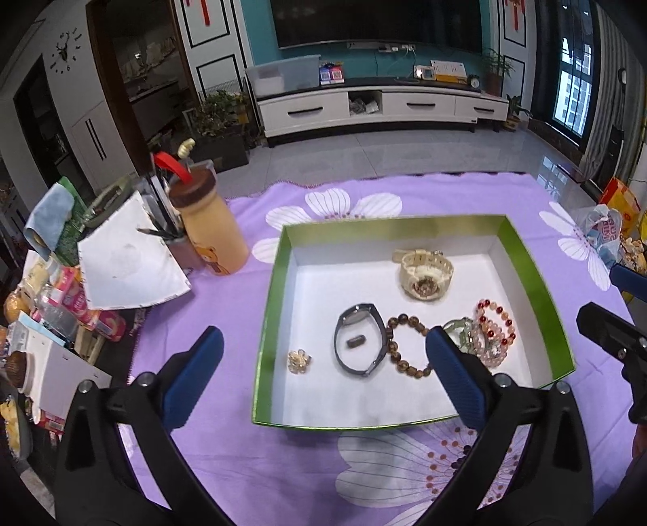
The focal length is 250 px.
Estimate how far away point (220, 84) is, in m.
1.45
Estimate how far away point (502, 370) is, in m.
0.19
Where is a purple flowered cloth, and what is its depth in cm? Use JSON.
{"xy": [251, 457], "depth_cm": 17.5}
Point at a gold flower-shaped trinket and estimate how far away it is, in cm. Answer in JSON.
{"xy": [299, 361], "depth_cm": 22.7}
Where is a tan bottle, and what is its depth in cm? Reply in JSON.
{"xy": [212, 235], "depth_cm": 28.9}
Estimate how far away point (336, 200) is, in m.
0.42
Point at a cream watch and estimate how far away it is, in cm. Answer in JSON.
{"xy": [425, 273], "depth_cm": 24.6}
